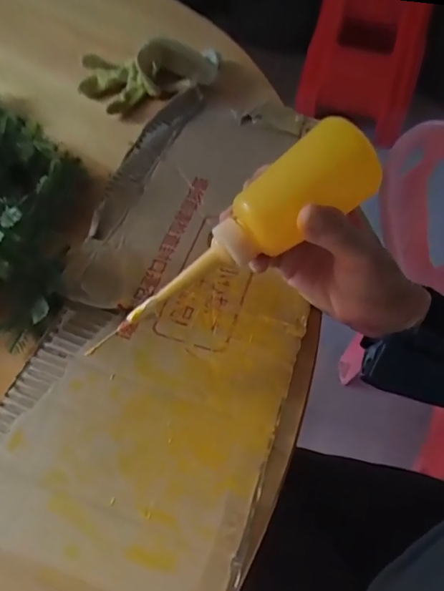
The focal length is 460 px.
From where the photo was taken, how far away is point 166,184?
0.412 metres

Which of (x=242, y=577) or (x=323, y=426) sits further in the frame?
(x=323, y=426)

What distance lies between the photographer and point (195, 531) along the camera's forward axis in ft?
0.855

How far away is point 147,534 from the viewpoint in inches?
10.16

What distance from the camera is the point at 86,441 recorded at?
11.22 inches

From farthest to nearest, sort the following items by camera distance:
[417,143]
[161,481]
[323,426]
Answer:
[323,426], [417,143], [161,481]

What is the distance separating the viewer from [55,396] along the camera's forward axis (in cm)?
30.1

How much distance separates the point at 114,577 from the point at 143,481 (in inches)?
1.97

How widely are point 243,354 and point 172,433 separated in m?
0.071

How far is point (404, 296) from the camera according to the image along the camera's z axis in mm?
317

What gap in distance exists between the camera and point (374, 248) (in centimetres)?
29.7

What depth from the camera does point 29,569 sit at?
9.61 inches

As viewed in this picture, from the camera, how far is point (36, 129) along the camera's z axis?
37.4 centimetres

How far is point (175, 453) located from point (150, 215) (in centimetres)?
20.3

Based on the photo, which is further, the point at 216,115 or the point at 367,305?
the point at 216,115

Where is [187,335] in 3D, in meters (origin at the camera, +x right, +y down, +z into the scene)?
(-0.024, 0.029, 0.328)

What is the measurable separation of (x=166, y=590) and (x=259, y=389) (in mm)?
125

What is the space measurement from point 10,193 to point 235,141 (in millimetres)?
246

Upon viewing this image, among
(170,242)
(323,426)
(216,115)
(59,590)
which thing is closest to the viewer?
(59,590)

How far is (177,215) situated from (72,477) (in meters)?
0.220

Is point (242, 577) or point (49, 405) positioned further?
point (49, 405)

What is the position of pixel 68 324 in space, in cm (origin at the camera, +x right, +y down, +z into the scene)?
(-10.9, 2.1, 32.9)

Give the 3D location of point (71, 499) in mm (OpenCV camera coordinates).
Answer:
(-86, 116, 264)
